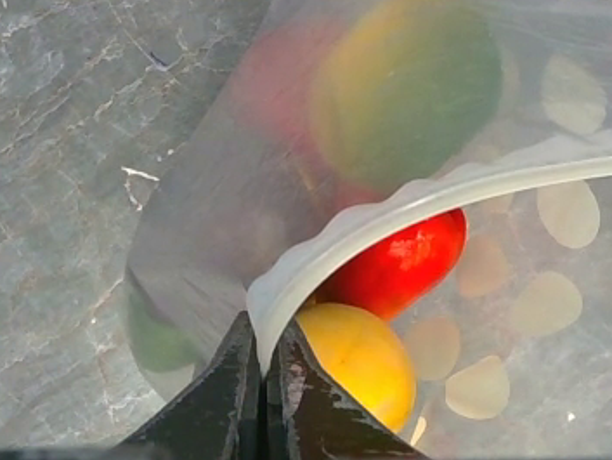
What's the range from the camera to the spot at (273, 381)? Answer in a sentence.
It's about 106 millimetres away.
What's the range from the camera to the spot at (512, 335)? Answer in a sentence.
It's about 379 millimetres away.
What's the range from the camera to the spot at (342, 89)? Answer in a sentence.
It's about 353 millimetres away.
